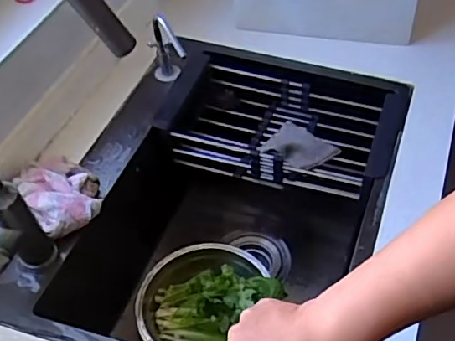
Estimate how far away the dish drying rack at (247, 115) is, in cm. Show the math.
Endpoints: (164, 99), (394, 148)
Physical size ≈ 39.4 cm
Size in the image = √((394 - 164)² + (148 - 99)²) = 235 px
Focal length ≈ 530 px
Distance from the camera = focal length · physical size / size in the image = 530 · 39.4 / 235 = 88.9 cm
